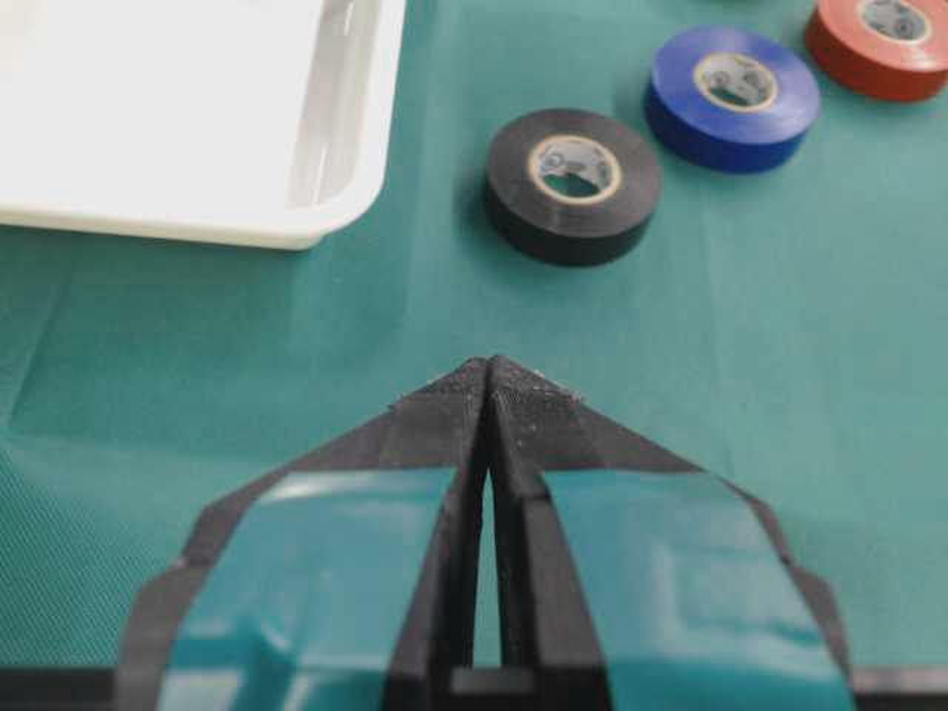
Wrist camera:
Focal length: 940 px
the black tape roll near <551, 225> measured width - 6.9 centimeters.
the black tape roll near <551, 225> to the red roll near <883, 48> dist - 20.0 centimeters.
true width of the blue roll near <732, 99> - 6.9 centimeters.
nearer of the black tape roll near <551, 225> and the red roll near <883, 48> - The black tape roll.
